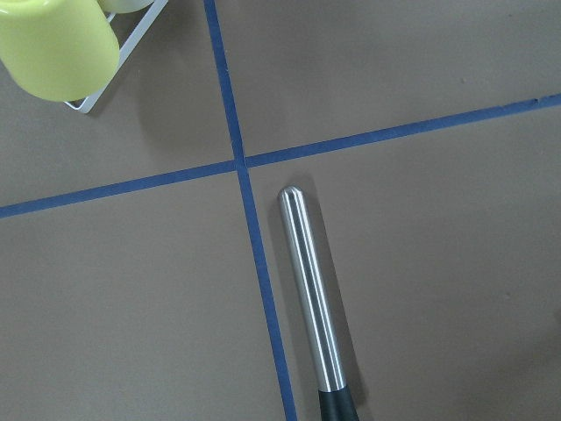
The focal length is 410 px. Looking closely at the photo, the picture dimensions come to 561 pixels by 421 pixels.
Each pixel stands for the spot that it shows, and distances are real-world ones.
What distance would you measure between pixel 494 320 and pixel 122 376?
0.33 m

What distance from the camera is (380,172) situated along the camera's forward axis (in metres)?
0.36

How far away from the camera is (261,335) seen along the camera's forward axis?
35.8 cm

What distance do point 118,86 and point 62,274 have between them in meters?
0.18

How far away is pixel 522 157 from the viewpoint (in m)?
0.35

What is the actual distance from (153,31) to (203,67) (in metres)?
0.06

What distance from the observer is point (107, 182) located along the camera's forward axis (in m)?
0.36

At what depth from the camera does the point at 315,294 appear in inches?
13.70

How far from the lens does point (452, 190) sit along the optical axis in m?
0.36

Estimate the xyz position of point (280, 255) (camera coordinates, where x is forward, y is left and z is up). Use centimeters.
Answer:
(36.0, 0.0, -3.8)

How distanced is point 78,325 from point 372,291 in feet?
0.86

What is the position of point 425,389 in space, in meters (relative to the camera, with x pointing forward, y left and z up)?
(0.353, -0.125, -0.154)

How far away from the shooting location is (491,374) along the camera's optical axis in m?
0.35

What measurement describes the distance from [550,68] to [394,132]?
147 mm

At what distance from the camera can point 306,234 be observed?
350 millimetres

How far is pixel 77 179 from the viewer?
364mm

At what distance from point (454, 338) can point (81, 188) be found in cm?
35.3

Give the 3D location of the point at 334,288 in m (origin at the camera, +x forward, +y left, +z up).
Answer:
(0.358, -0.047, -0.067)
